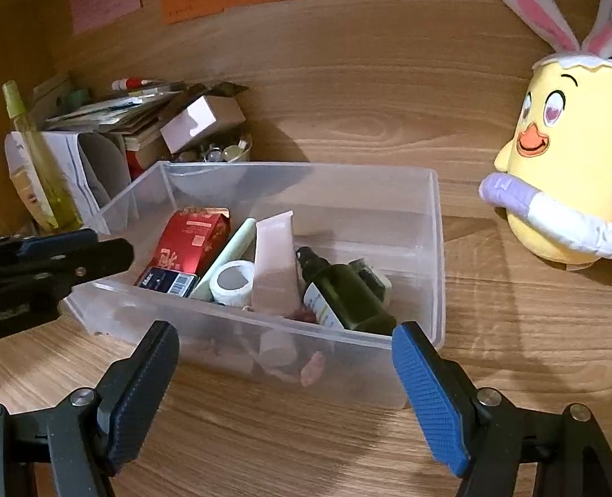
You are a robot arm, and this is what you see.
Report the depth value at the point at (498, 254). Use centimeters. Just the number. 27.3
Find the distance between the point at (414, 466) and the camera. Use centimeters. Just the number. 15.3
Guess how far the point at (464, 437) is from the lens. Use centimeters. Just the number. 6.6
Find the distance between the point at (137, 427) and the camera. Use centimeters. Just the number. 7.3
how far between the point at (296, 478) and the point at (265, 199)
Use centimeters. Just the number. 22.5
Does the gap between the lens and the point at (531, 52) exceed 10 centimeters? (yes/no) yes
